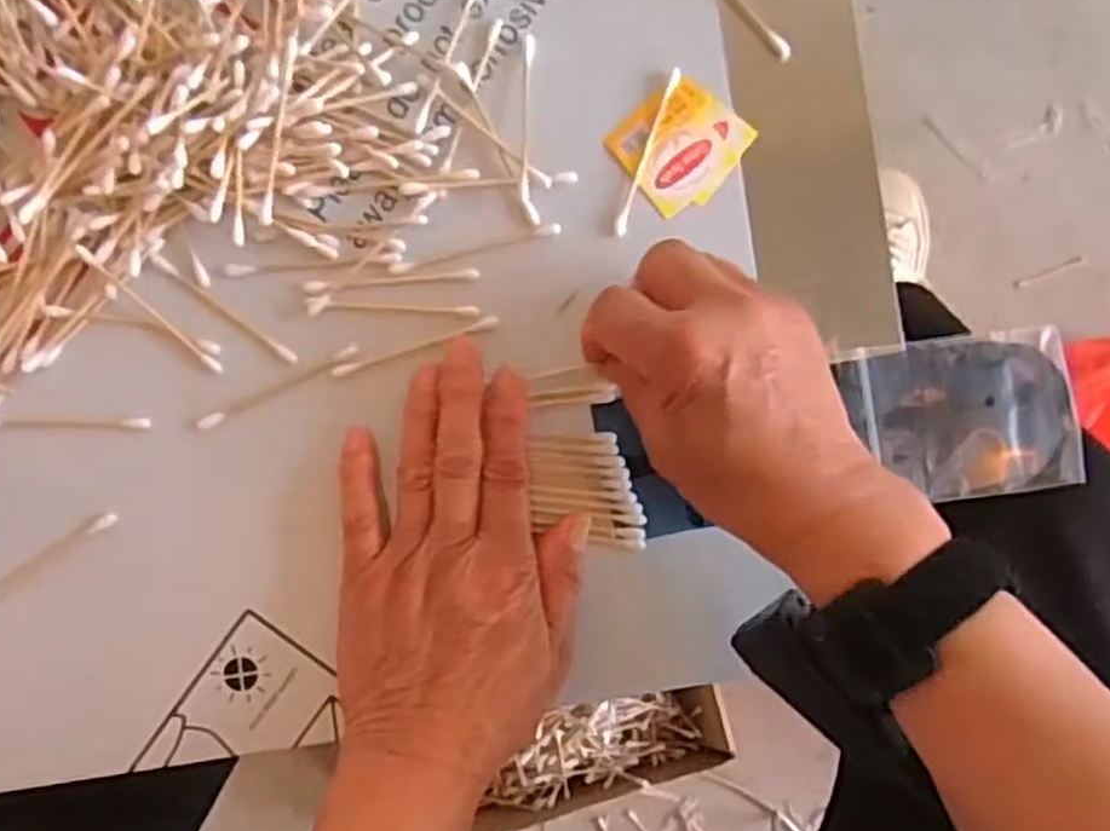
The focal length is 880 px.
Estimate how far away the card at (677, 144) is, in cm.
36.9
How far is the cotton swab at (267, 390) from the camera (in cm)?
36.3
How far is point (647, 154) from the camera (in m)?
0.363
